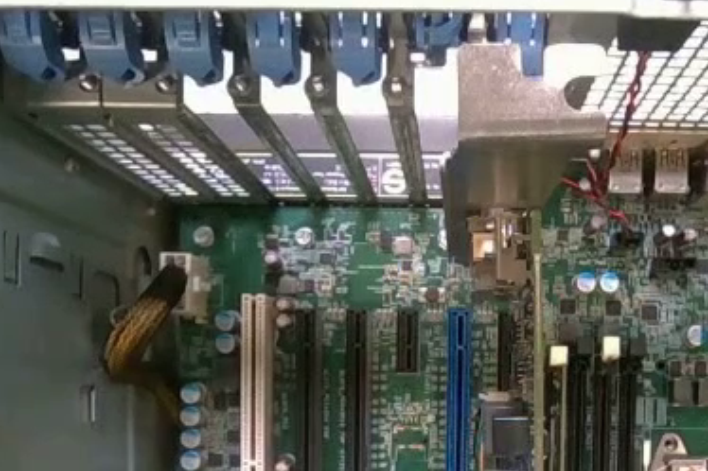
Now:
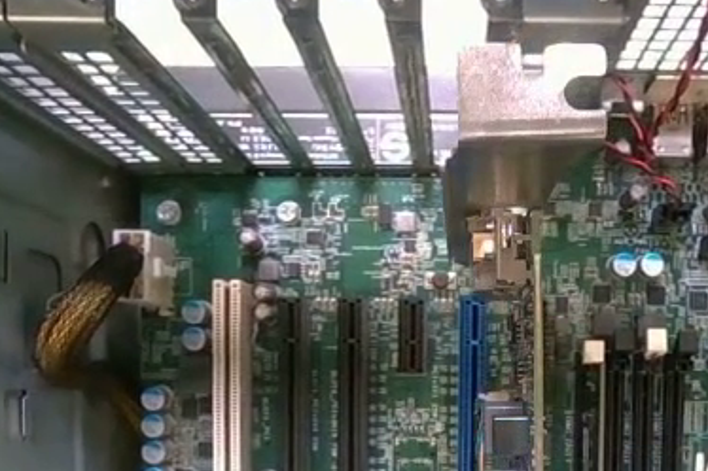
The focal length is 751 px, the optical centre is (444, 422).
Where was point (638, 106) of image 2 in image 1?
[594, 153]
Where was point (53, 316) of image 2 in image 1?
[121, 326]
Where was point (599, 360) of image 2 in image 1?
[563, 362]
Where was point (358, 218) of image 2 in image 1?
[363, 242]
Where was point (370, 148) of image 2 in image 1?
[372, 183]
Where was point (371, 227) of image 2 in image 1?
[374, 250]
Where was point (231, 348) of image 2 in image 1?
[257, 351]
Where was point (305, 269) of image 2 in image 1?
[318, 285]
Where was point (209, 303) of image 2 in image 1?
[238, 313]
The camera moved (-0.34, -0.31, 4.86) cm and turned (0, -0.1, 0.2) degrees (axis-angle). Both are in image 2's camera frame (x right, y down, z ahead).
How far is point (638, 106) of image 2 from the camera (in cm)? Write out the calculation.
Same point in image 1: (594, 153)
Lens distortion: small
With the camera's turn undone = (594, 153) rotated by (0, 0.1, -0.2) degrees = (594, 152)
Shift in y = 152 − 106 = 46 px
Pixels from centre = 152 − 422 = -270 px
Depth = (focal length × move down − pixels from centre × move ahead) / shift = (751 × (-0.31) − (-270) × 4.86) / 46 = (-232.81 − (-1312.2)) / 46 = 1079.39 / 46 = 23.5 cm
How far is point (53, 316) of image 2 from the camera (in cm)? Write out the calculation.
Same point in image 1: (121, 326)
Lens distortion: small
With the camera's turn undone = (121, 326) rotated by (0, 0.1, -0.2) degrees = (122, 327)
Shift in x = 122 − 53 = 69 px
Pixels from centre = 122 − 444 = -322 px
Depth = (focal length × move right − pixels from centre × move ahead) / shift = (751 × (-0.34) − (-322) × 4.86) / 69 = (-255.34 − (-1564.92)) / 69 = 1309.58 / 69 = 19.0 cm
